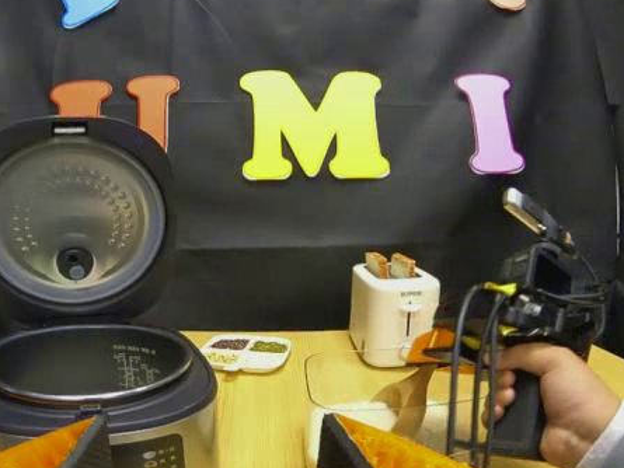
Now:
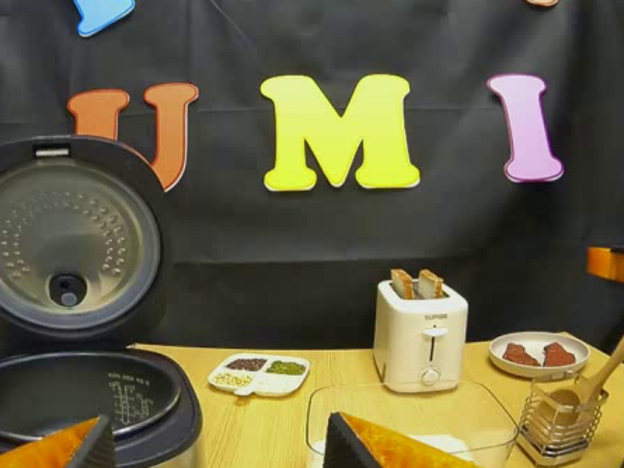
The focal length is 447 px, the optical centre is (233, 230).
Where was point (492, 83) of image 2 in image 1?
[460, 81]
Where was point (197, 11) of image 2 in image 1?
[179, 7]
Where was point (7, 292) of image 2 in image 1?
[15, 267]
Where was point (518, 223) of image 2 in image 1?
[482, 213]
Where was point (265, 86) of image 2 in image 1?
[244, 80]
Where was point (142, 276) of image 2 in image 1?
[145, 251]
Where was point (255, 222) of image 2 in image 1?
[233, 209]
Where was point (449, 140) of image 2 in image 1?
[417, 135]
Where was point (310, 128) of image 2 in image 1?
[286, 120]
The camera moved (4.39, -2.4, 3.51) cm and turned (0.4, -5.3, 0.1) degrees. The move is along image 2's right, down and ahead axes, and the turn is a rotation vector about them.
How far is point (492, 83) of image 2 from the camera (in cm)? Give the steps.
Match in image 1: (460, 81)
Lens distortion: too large to triangulate
Depth ≈ 82.1 cm
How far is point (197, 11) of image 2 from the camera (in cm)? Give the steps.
Match in image 1: (179, 7)
Lens distortion: too large to triangulate
Depth ≈ 93.2 cm
